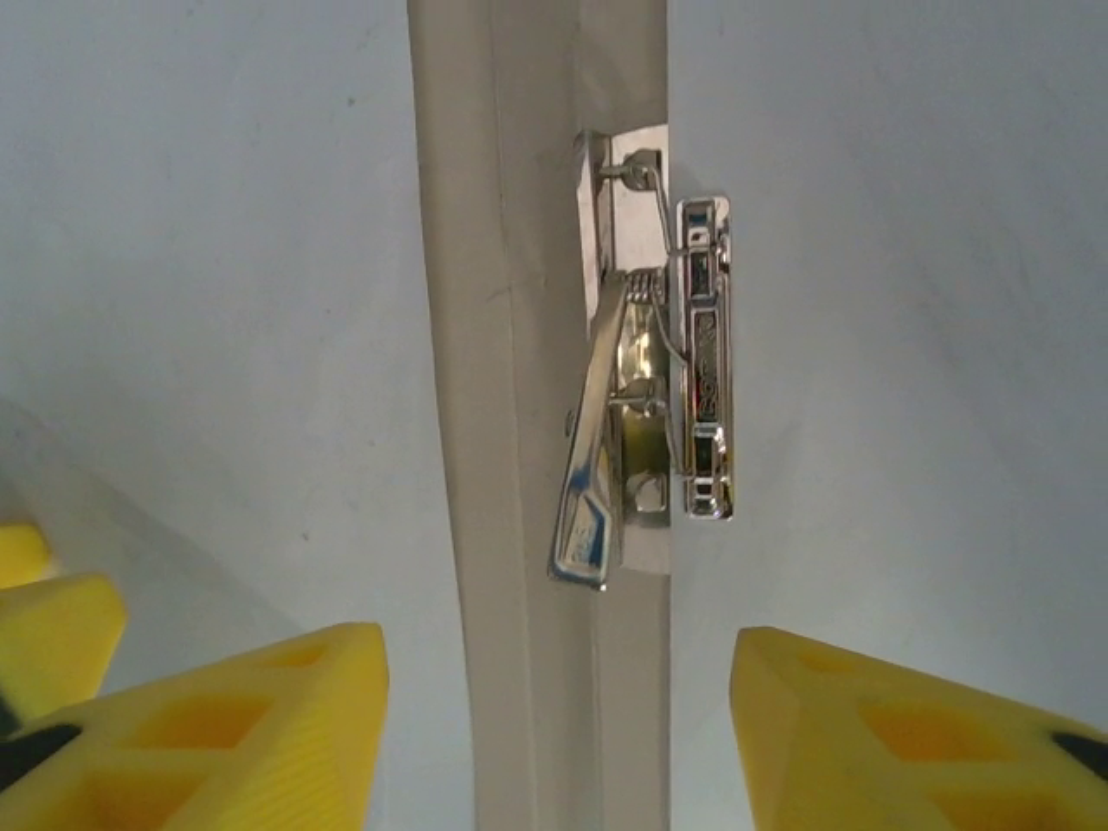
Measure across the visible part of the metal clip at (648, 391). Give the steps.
Physical size ≈ 10.0 cm
Endpoints: (638, 569), (664, 127)
Apparent size = sqrt((664 - 638)^2 + (569 - 127)^2) = 443 px
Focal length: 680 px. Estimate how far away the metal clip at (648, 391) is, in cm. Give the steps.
Depth = focal length * physical size / apparent size = 680 * 10.0 / 443 = 15.3 cm
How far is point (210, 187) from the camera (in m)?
0.172
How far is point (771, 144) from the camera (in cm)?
13.8
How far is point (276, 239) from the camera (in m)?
0.170
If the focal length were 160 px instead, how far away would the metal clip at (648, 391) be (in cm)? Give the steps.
Depth = focal length * physical size / apparent size = 160 * 10.0 / 443 = 3.6 cm
